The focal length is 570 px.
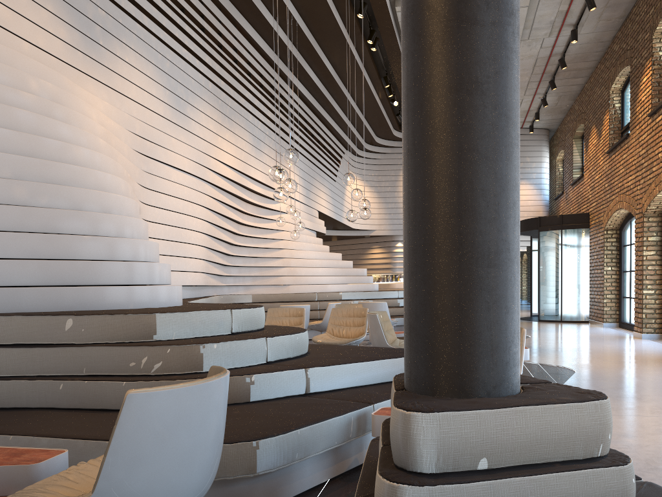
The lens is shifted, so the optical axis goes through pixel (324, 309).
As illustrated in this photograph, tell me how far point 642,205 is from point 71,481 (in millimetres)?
10759

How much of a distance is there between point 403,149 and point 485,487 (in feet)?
3.49

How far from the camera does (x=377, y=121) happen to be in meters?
16.5

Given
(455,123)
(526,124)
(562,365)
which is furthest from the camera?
(526,124)

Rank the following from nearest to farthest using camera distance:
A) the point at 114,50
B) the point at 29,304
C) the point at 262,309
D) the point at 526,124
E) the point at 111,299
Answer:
the point at 29,304 < the point at 111,299 < the point at 262,309 < the point at 114,50 < the point at 526,124

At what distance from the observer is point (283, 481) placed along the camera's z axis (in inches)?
109

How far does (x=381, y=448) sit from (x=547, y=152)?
1952 centimetres

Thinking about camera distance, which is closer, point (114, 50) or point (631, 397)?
point (631, 397)

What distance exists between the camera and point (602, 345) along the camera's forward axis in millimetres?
9385

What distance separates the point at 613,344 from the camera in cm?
946

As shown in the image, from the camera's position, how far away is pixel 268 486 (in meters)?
2.69

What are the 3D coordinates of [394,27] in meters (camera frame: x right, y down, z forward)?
(1.35, -5.42, 10.94)

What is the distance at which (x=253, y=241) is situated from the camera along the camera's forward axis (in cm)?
1076

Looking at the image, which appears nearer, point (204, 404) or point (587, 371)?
point (204, 404)

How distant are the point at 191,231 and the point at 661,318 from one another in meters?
8.28

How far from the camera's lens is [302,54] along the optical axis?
11168 mm

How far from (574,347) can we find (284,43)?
726 cm

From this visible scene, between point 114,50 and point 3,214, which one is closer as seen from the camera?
point 3,214

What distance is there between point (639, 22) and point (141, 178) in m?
9.57

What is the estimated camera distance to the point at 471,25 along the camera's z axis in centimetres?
167

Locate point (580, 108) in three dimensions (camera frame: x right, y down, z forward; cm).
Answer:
(688, -541, 1530)

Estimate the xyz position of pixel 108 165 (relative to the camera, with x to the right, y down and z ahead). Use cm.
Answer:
(-180, -120, 475)

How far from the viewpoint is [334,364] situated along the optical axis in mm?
3694
